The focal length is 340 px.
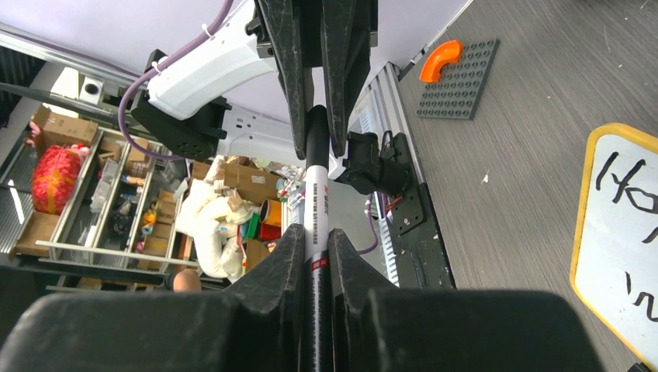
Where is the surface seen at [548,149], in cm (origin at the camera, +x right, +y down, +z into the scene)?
(27.5, -5.0, 40.8)

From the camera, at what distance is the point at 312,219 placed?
0.445 feet

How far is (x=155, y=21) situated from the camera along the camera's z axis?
655mm

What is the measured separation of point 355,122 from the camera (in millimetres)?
843

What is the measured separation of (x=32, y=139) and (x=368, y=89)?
14.051 ft

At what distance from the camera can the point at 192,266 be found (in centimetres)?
361.0

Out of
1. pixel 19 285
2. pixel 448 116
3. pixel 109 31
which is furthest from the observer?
pixel 19 285

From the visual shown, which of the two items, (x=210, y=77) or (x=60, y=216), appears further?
(x=60, y=216)

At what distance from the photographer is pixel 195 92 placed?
372 mm

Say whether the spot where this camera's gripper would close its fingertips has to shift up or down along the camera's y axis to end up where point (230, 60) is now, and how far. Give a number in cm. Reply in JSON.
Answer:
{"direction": "up", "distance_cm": 14.7}

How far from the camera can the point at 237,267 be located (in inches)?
126.72

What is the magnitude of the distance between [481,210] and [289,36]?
402 millimetres

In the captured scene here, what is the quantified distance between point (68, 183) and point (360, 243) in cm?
387.2

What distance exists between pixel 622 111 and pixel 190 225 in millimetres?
3602

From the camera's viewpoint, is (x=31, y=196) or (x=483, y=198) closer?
(x=483, y=198)

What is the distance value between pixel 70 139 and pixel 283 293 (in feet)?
15.20

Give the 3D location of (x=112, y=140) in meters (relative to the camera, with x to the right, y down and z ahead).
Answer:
(-2.512, -0.586, 3.927)

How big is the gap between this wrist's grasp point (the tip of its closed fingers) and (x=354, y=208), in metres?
0.61

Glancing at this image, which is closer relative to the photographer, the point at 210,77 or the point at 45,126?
the point at 210,77

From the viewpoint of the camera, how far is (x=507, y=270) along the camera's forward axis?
0.42 meters

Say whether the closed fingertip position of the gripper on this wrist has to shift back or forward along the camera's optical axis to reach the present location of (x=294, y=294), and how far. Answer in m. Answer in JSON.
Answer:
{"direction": "back", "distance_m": 0.067}

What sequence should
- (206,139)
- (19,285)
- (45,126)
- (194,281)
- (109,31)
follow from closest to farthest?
(206,139) → (109,31) → (194,281) → (19,285) → (45,126)

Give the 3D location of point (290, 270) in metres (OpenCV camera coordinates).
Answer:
(-0.009, 0.022, 0.092)

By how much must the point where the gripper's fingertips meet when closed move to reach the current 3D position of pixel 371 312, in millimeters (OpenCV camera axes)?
(9, -3, -108)

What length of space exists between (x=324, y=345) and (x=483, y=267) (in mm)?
415

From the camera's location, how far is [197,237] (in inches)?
131.19

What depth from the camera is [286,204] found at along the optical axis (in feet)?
3.66
